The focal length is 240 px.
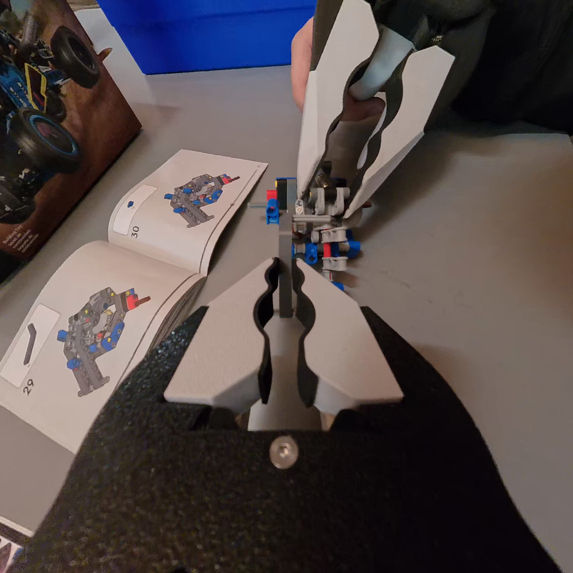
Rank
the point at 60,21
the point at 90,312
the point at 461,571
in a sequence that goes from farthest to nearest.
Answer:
1. the point at 60,21
2. the point at 90,312
3. the point at 461,571

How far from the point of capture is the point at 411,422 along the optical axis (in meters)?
0.059

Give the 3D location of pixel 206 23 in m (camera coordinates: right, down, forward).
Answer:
(-0.093, -0.306, 0.279)

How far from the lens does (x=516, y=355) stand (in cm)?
14.7

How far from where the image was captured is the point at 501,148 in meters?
0.219

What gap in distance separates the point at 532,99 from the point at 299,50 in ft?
0.655

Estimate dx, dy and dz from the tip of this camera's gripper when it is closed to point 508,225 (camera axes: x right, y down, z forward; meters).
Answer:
(0.171, -0.033, 0.033)

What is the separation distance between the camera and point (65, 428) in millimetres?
152

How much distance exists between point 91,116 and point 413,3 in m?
0.274

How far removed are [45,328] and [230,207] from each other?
0.163 meters

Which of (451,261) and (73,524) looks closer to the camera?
(73,524)

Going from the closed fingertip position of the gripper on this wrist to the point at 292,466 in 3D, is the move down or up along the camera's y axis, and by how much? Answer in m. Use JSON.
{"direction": "down", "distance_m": 0.051}

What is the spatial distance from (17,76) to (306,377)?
0.295 metres

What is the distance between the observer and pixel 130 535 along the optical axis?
40mm

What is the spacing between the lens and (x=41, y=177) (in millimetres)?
207

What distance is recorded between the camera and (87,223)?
230 mm

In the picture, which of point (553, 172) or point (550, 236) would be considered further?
point (553, 172)

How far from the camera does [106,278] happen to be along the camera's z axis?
0.589ft

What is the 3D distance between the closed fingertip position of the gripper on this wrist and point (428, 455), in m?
0.117

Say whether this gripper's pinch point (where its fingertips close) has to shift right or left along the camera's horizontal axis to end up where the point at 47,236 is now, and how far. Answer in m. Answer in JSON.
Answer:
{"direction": "left", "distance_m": 0.223}

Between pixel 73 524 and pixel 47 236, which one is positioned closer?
pixel 73 524

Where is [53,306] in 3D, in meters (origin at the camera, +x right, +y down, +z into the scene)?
(-0.170, 0.015, 0.176)

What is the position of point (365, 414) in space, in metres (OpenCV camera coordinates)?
(0.020, 0.033, 0.061)

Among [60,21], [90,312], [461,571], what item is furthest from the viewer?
[60,21]

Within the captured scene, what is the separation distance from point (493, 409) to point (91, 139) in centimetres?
38.8

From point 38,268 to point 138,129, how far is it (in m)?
0.183

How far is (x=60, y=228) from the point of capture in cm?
23.1
